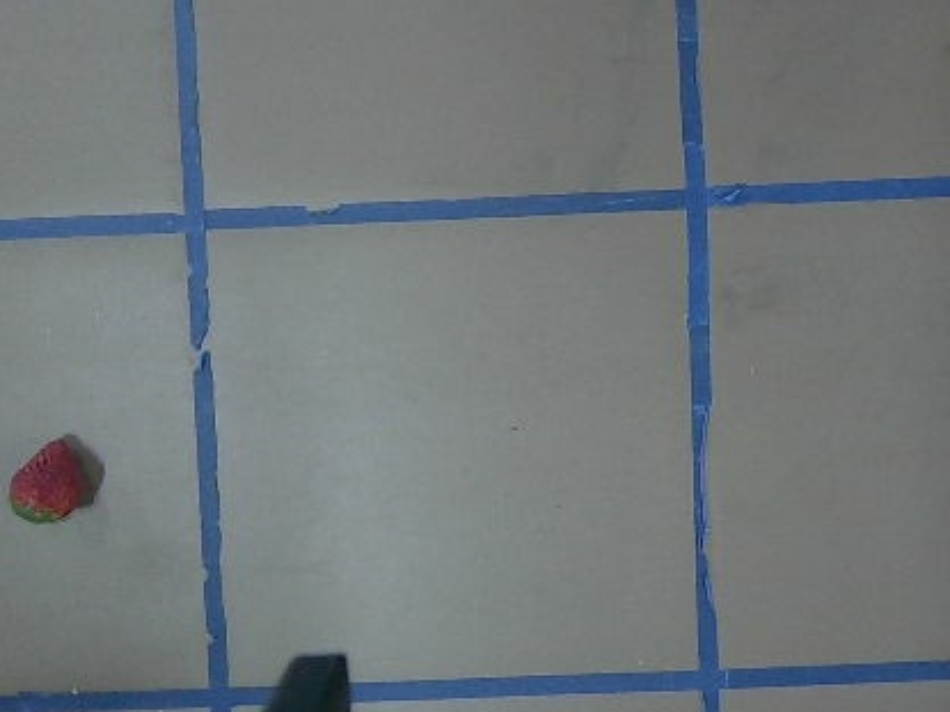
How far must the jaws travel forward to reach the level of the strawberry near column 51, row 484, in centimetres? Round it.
33 centimetres
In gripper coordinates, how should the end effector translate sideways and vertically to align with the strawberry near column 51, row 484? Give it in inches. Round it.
left by 11 inches, down by 3 inches
